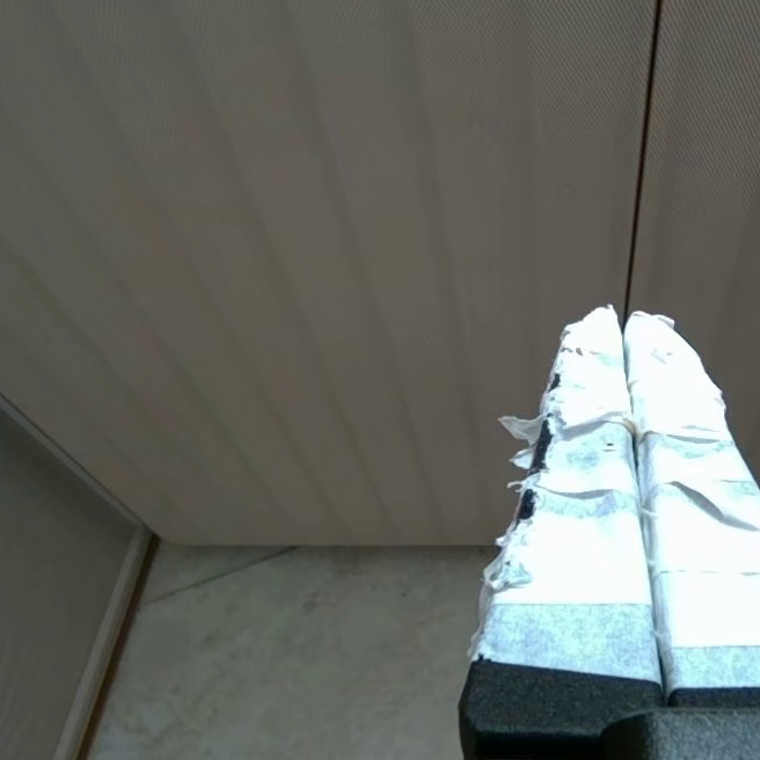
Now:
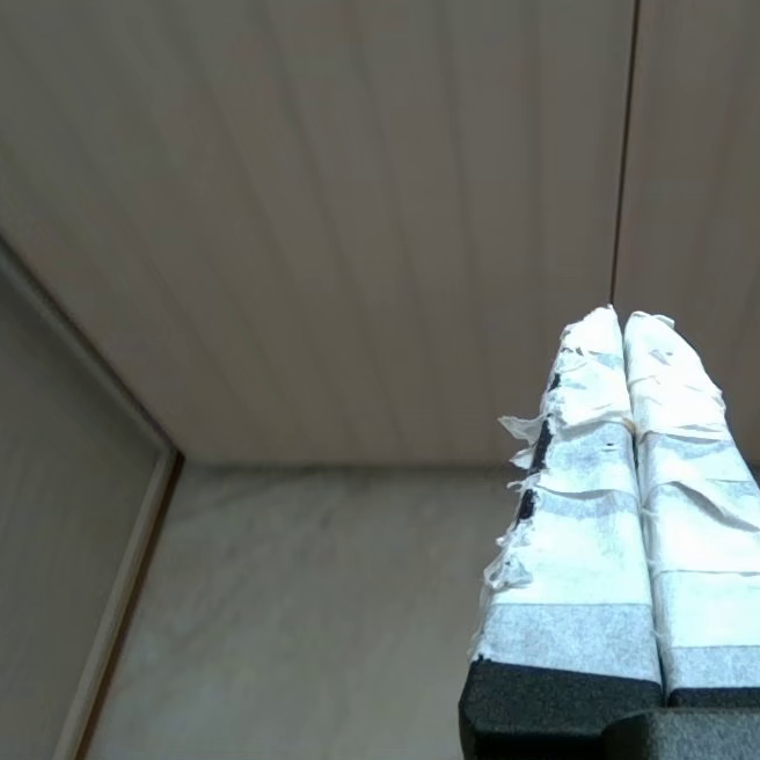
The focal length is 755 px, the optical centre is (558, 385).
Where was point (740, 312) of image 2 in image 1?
[759, 410]
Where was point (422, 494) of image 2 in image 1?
[414, 571]
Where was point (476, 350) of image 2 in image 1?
[469, 445]
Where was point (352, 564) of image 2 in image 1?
[339, 652]
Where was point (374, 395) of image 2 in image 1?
[359, 485]
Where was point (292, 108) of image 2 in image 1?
[253, 218]
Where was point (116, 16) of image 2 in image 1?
[44, 126]
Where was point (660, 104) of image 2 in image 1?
[675, 215]
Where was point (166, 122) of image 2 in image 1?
[111, 231]
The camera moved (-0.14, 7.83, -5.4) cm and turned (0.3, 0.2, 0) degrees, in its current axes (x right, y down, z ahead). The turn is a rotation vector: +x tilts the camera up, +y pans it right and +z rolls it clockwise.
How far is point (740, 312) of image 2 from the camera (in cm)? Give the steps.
Same point in image 1: (759, 410)
Lens distortion: small
Without the rotation = (759, 410) rotated by (-0.3, -0.2, 0) degrees = (756, 414)
Disparity in y = 414 − 312 = 102 px
Pixels from centre = 414 − 385 = 29 px
Depth = (focal length × move down − pixels from centre × move ahead) / disparity = (755 × 7.83 − 29 × (-5.4)) / 102 = (5911.65 − (-156.6)) / 102 = 6068.25 / 102 = 59.5 cm
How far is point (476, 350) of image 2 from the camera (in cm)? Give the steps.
Same point in image 1: (469, 445)
Lens distortion: small
Without the rotation = (469, 445) rotated by (-0.3, -0.2, 0) degrees = (466, 449)
Disparity in y = 449 − 350 = 99 px
Pixels from centre = 449 − 385 = 64 px
Depth = (focal length × move down − pixels from centre × move ahead) / disparity = (755 × 7.83 − 64 × (-5.4)) / 99 = (5911.65 − (-345.6)) / 99 = 6257.25 / 99 = 63.2 cm
